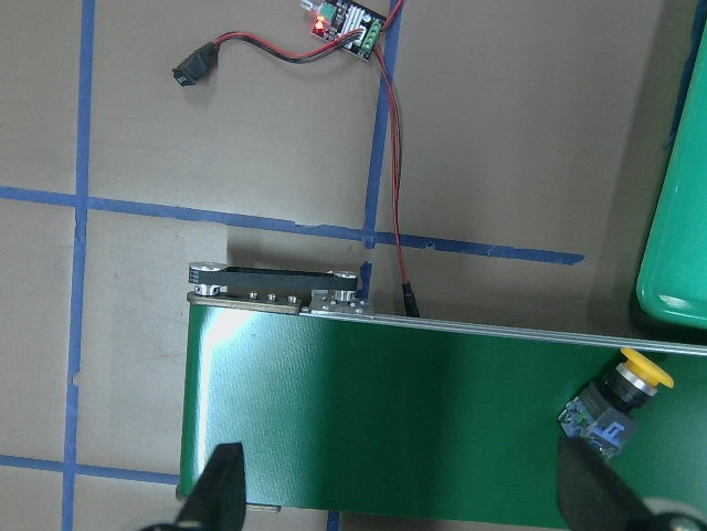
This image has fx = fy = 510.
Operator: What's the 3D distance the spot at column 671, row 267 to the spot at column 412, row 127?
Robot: 24.9 cm
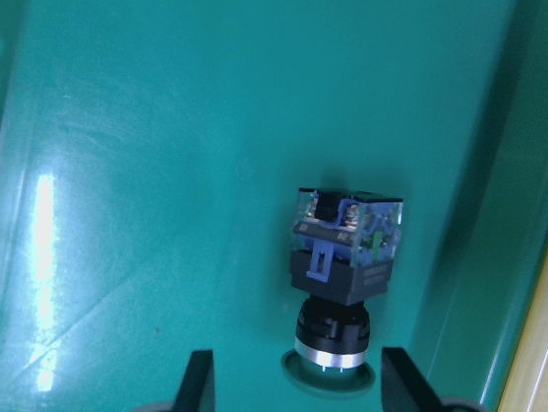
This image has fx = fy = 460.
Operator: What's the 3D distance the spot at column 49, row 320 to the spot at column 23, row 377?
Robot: 3.0 cm
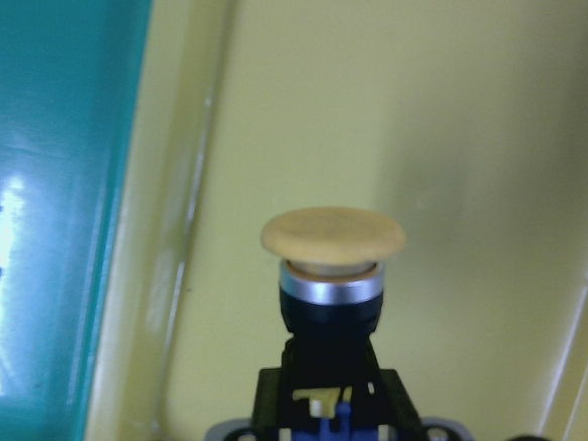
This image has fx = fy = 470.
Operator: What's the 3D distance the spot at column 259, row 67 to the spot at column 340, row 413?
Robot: 14.8 cm
